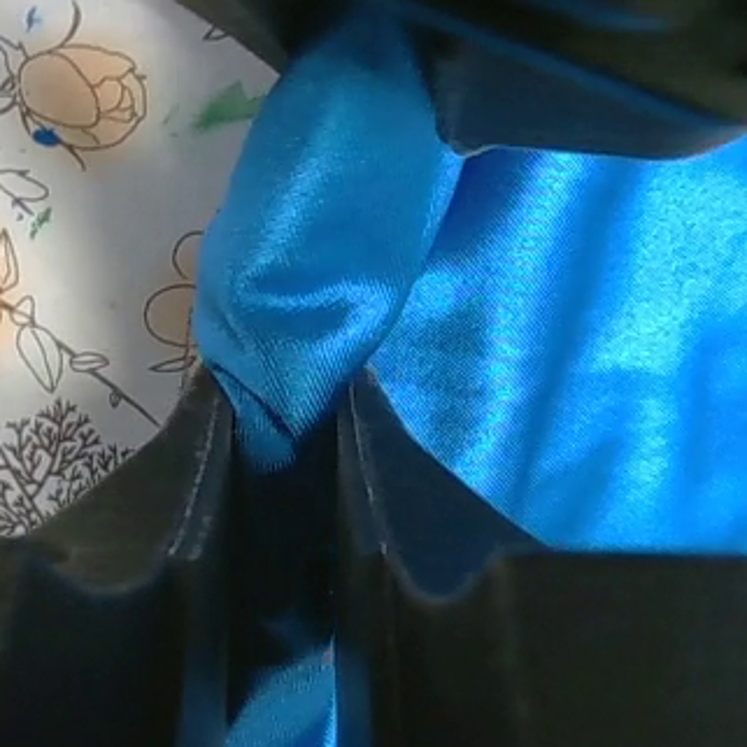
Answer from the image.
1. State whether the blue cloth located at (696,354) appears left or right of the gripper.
right
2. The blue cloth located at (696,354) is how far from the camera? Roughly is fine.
about 7 in
